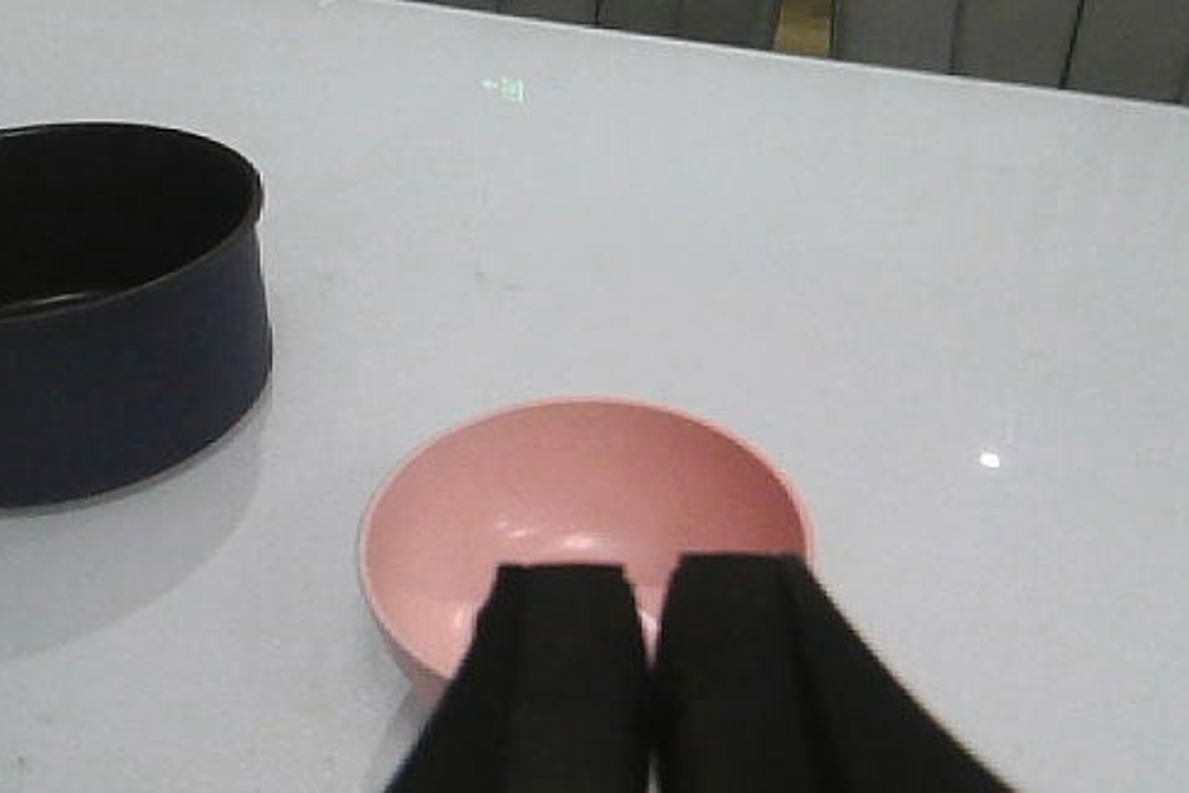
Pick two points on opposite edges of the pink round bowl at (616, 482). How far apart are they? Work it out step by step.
Actual size ~ 13.4 cm
Edges: (363, 584), (776, 473)
Size in pixels = sqrt((776 - 363)**2 + (584 - 473)**2) = 428 px
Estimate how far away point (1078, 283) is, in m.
0.613
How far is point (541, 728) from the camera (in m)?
0.094
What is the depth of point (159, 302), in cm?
41.7
